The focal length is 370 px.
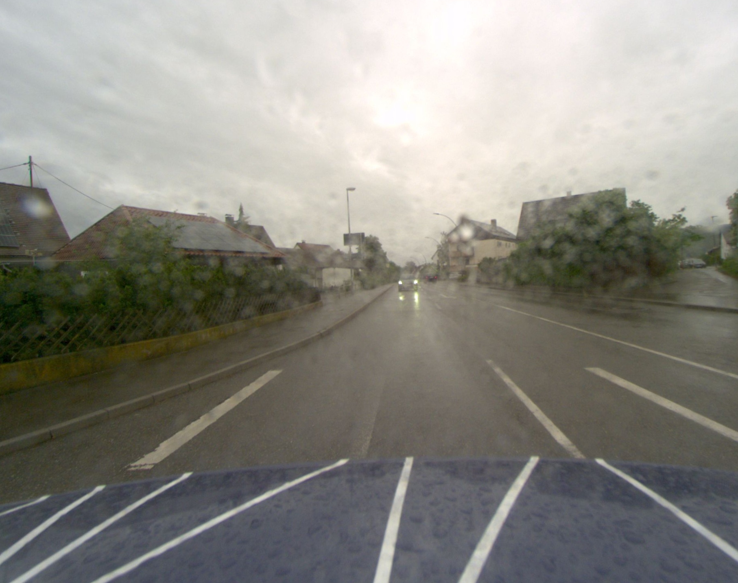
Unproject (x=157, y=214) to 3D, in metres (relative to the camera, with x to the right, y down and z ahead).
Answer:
(-10.27, -3.86, 19.44)

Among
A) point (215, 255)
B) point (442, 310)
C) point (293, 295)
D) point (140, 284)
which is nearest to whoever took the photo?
point (140, 284)

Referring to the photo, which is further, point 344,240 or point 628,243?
point 344,240

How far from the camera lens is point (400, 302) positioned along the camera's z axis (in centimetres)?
1998

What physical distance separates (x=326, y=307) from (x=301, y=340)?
27.3 feet

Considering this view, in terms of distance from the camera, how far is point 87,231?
61.6 feet

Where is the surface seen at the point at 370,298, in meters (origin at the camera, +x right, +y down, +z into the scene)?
(0.21, 0.37, 22.73)

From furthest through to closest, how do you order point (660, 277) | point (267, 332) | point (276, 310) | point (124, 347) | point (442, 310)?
1. point (660, 277)
2. point (442, 310)
3. point (276, 310)
4. point (267, 332)
5. point (124, 347)

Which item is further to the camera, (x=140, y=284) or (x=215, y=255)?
(x=215, y=255)

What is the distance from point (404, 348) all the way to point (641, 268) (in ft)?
57.0

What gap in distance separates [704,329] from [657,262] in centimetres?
1289

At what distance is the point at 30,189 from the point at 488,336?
3188 centimetres

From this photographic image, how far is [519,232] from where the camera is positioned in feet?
121

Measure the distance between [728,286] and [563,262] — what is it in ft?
26.3

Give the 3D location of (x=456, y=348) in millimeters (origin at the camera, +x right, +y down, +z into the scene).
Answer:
(1879, 1179, 7691)

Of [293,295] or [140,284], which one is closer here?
[140,284]

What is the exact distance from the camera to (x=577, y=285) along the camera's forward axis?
821 inches

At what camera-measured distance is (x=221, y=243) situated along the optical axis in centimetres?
1885

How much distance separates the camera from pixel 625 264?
18.6 meters

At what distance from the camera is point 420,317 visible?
13.1 metres

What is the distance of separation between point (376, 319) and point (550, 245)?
16.4 metres

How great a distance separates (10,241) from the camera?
930 inches

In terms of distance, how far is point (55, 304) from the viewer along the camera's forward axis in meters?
6.17
